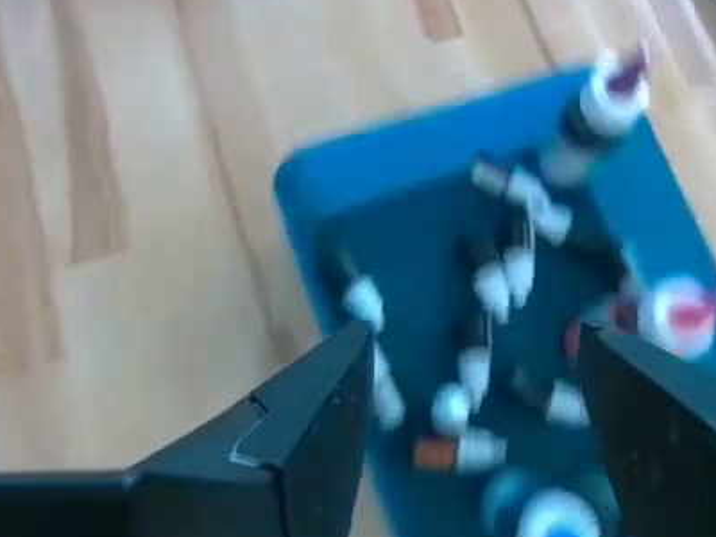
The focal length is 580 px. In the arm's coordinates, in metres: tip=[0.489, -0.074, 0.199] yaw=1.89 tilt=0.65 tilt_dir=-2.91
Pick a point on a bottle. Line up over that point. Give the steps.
Bottle: at (605, 110)
Spot straight below the gripper: (433, 401)
Error right in the picture ≈ 0.069 m
Error up in the picture ≈ 0.117 m
Picture right, in the arm's axes = (cos(yaw), sin(yaw)) = (cos(1.89), sin(1.89)) = (-0.314, 0.949)
Picture up, in the arm's axes = (-sin(yaw), cos(yaw)) = (-0.949, -0.314)
Move = error right × picture right + error up × picture up = 0.069 × (-0.314, 0.949) + 0.117 × (-0.949, -0.314) = (-0.133, 0.029) m
Target = tip + move = (0.489, -0.074) + (-0.133, 0.029) = (0.356, -0.045) m
Length of the move = √((-0.133)² + 0.029²) = 0.136 m
Lined up before moving (within 0.02 m)? 0.136 ≥ 0.02, so no
